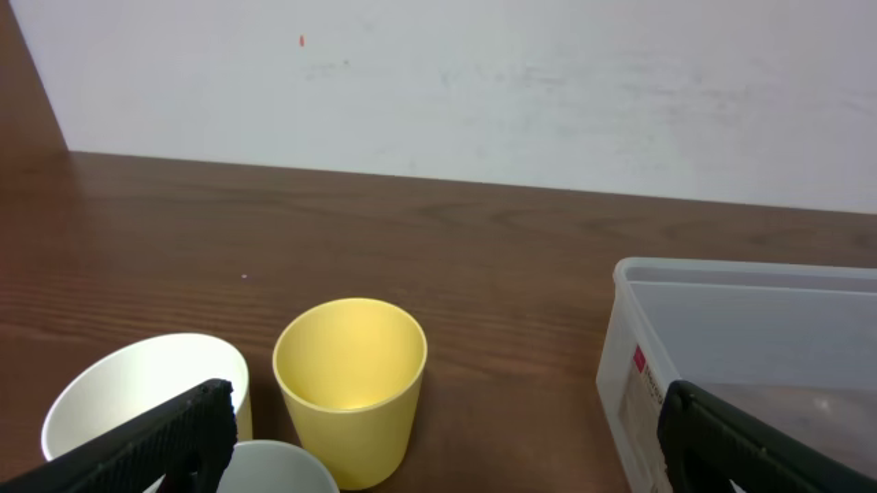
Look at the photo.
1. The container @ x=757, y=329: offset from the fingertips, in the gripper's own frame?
8.5 inches right, 4.4 inches down, 7.0 inches forward
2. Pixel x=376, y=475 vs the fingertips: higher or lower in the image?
Lower
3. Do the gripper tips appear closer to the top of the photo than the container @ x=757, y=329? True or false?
False
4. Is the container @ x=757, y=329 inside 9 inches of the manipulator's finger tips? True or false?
False
